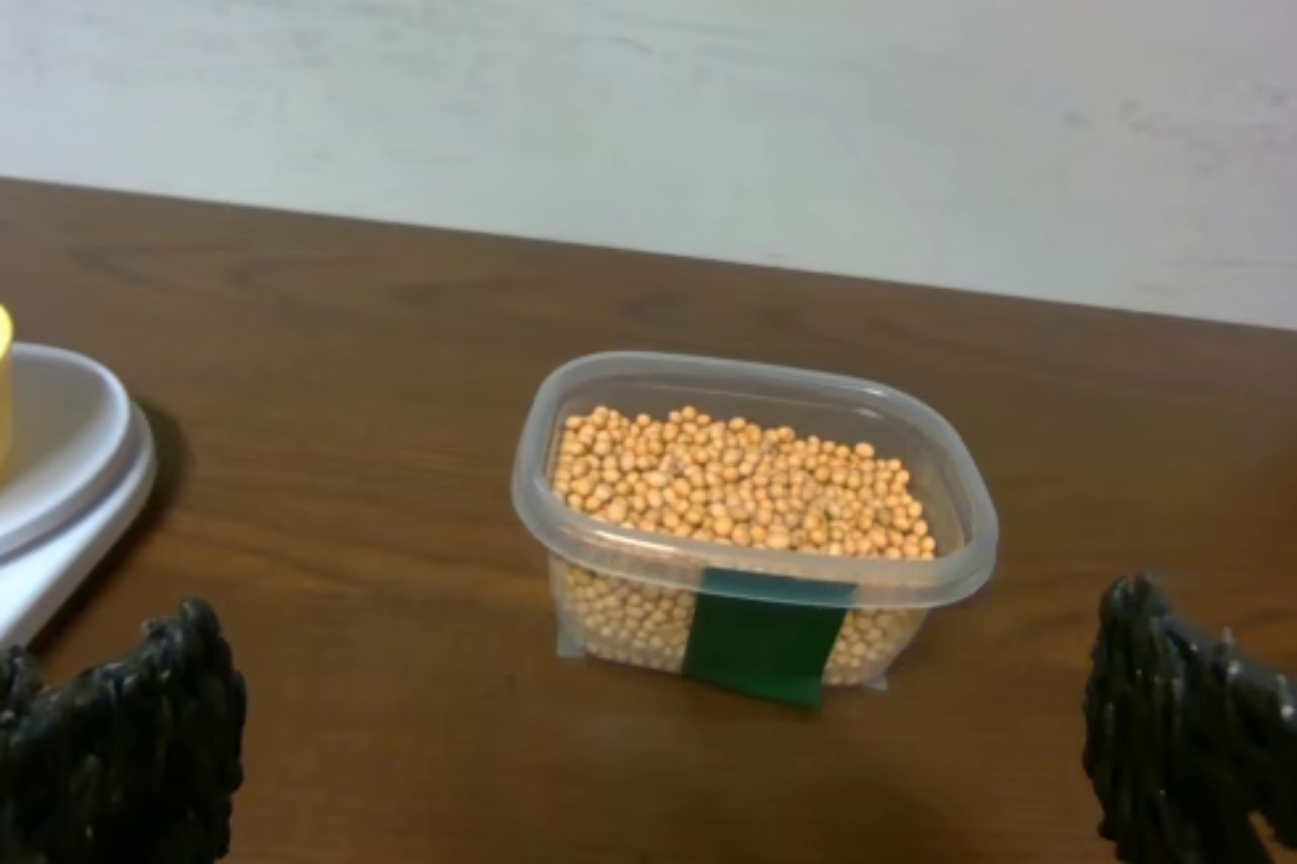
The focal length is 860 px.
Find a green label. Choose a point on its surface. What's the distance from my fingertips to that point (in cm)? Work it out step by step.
Where the fingertips would meet: at (642, 699), depth ≈ 9.5 cm
Green label: at (762, 640), depth ≈ 27.3 cm
Ahead = object depth − fingertip depth = 27.3 − 9.5 = 17.8 cm
Right of the fingertips ≈ 3.8 cm
Down from the fingertips ≈ 4.7 cm
Distance = √(ahead² + right² + down²) = √(17.8² + 3.8² + 4.7²) = 18.8 cm
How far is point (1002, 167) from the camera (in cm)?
60.2
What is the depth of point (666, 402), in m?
0.34
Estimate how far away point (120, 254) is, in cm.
52.8
